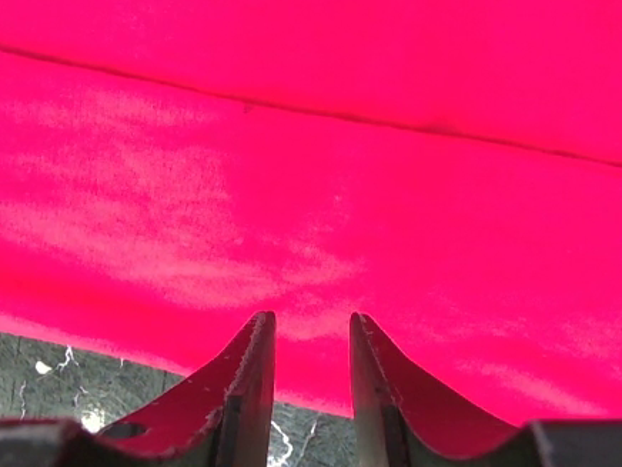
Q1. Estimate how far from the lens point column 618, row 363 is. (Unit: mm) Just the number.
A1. 200

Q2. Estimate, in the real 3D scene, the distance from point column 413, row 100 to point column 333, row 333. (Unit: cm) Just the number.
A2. 8.7

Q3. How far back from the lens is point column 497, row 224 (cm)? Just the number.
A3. 18.9

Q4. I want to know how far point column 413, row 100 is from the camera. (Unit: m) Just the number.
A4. 0.181

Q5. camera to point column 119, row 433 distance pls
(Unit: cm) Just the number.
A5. 7.2

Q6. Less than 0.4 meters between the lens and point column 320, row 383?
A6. Yes.

